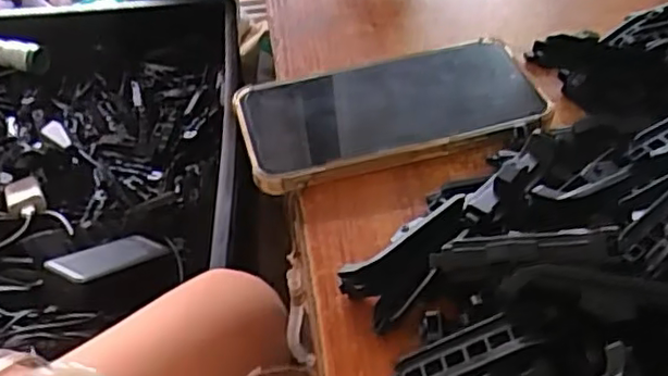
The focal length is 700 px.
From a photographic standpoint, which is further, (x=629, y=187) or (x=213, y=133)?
(x=213, y=133)

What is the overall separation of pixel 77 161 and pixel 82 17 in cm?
27.5

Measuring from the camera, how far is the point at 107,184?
86.1cm

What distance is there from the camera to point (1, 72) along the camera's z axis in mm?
1009

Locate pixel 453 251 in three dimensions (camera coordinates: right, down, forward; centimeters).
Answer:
(5.0, 2.7, 29.7)

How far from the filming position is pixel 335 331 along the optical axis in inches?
12.17

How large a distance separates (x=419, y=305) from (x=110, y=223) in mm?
567

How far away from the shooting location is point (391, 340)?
30.1 centimetres

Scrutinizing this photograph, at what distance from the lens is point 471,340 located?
280 millimetres

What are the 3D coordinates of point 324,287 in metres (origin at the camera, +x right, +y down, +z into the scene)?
(-0.004, 0.046, 0.324)

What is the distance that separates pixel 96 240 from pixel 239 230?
6.75 inches

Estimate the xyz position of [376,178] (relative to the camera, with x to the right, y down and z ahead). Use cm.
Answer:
(2.3, -0.5, 37.4)

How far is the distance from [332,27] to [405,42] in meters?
0.050

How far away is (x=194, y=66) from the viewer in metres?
1.042

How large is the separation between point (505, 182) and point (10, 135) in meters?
0.803

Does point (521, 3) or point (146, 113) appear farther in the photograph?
point (146, 113)

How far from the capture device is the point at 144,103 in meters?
0.968

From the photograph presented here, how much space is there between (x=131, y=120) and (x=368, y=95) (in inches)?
25.12

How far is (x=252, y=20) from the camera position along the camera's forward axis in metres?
1.535

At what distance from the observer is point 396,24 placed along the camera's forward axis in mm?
485

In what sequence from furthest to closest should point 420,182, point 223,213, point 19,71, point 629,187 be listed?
point 19,71, point 223,213, point 420,182, point 629,187

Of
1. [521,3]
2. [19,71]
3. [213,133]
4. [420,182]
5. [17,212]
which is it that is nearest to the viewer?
[420,182]

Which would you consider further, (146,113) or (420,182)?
(146,113)
